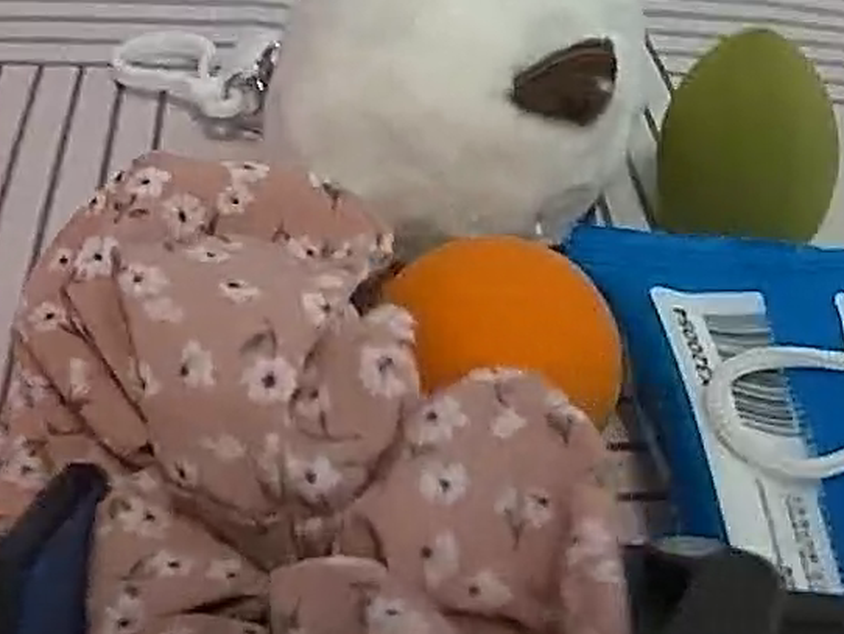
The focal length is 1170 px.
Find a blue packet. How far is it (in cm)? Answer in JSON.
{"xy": [810, 385], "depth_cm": 17.7}
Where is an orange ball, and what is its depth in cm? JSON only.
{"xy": [506, 323], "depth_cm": 16.0}
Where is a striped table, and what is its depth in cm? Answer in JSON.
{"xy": [841, 42], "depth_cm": 31.3}
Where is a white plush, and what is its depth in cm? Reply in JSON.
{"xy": [467, 73], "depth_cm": 18.7}
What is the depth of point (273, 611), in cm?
11.3
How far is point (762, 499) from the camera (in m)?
0.158
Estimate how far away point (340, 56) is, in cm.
19.6
